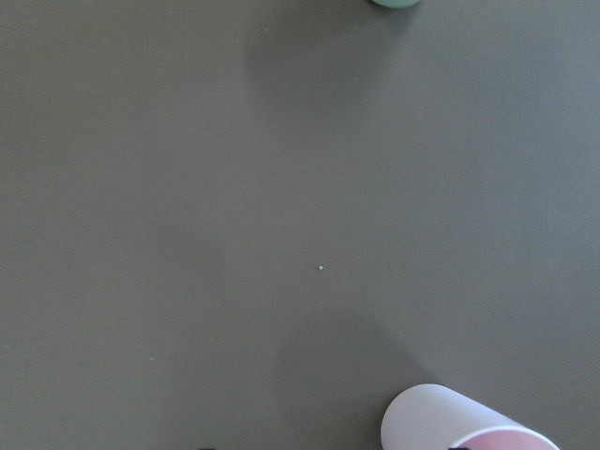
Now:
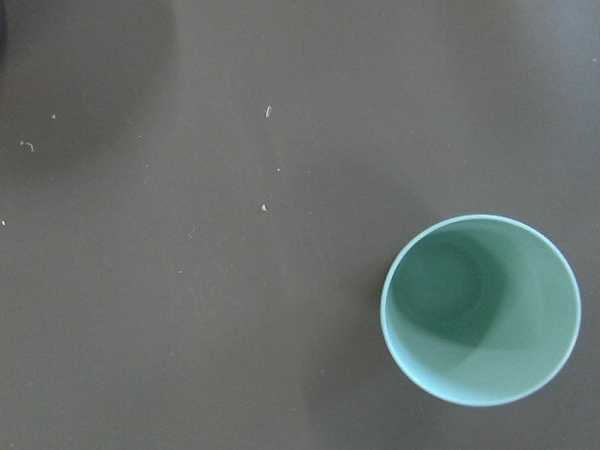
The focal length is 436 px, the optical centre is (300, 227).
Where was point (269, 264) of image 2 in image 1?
out of view
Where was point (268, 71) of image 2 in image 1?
out of view
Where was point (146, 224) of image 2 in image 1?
out of view
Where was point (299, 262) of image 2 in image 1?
out of view
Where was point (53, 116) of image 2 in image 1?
out of view
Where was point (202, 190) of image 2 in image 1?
out of view
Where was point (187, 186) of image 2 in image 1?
out of view
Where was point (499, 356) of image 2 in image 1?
out of view
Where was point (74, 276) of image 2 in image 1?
out of view
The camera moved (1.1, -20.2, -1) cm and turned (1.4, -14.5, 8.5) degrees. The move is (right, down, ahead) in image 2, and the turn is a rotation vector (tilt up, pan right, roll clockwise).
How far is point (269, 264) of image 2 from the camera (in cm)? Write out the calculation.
Same point in image 1: out of view, so can't triangulate
Depth by eye ≈ 27.0 cm
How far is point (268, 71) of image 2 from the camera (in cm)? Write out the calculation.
Same point in image 1: out of view, so can't triangulate
Depth by eye ≈ 27.3 cm
